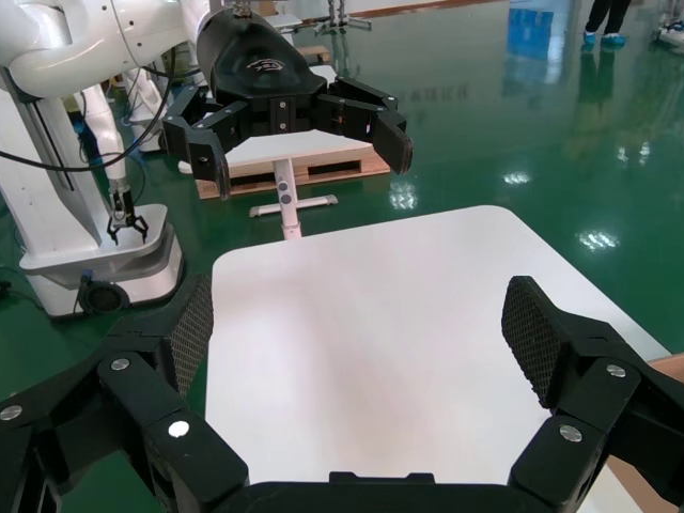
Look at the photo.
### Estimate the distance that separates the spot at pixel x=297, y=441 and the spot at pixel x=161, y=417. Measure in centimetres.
46

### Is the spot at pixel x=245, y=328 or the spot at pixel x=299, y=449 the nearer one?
spot at pixel x=299, y=449

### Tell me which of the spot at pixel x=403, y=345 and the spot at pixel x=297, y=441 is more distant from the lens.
spot at pixel x=403, y=345

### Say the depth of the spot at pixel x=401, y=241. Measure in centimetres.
85

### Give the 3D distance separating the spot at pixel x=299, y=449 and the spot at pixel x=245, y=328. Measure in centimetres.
21

